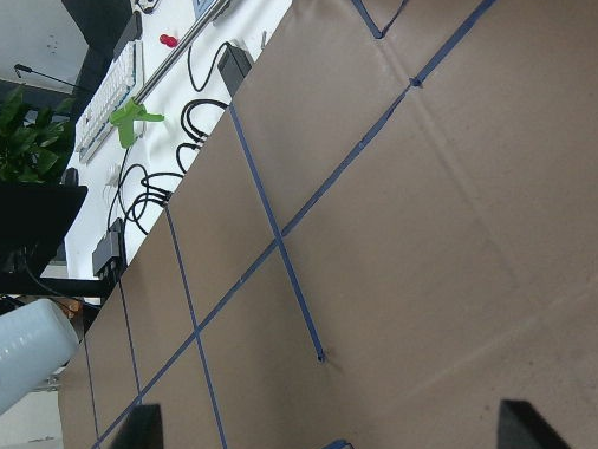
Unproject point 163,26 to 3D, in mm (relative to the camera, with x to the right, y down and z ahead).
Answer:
(-292, -427, 1173)

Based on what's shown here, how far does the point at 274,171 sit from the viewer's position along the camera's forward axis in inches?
26.90

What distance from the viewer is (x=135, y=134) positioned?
123.4 cm

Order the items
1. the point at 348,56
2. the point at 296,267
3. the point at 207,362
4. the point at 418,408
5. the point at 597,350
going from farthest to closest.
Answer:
the point at 207,362 → the point at 296,267 → the point at 348,56 → the point at 418,408 → the point at 597,350

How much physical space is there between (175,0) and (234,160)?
56.3 cm

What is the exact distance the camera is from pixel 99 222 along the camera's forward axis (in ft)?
4.611

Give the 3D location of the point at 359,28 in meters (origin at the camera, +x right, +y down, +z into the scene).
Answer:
(0.064, -0.206, 0.577)

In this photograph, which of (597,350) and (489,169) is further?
(489,169)

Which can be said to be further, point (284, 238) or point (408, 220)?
point (284, 238)

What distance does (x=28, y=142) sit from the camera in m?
2.789

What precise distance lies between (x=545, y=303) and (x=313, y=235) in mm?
270

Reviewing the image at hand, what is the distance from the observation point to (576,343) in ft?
1.260

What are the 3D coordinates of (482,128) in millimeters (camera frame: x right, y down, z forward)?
(150, -79, 453)

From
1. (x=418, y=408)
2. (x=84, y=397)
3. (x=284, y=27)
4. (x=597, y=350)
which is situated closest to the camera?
(x=597, y=350)

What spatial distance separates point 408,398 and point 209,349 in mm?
360

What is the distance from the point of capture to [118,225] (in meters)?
1.275

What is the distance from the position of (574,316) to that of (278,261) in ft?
1.155

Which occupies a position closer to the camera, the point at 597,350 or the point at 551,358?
the point at 597,350

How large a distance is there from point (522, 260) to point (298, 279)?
27.4cm

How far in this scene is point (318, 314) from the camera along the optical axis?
0.599 m

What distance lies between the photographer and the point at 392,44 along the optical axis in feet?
1.769

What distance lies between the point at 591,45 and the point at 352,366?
1.146 ft

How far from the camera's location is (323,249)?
23.59 inches
